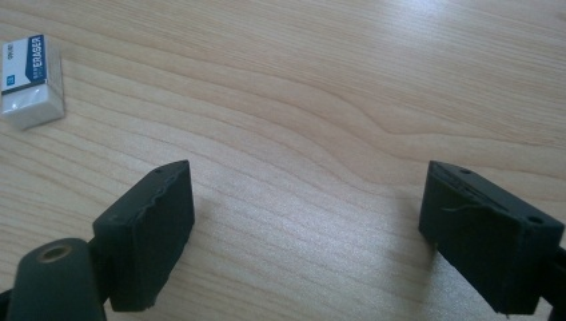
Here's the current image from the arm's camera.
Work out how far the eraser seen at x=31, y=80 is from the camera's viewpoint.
The camera is 11.9 centimetres from the eraser seen at x=31, y=80.
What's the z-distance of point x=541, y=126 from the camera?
It's roughly 12.2 centimetres from the lens.
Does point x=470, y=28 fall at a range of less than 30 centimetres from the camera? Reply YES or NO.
YES
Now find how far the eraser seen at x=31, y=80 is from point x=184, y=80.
roughly 6.1 centimetres
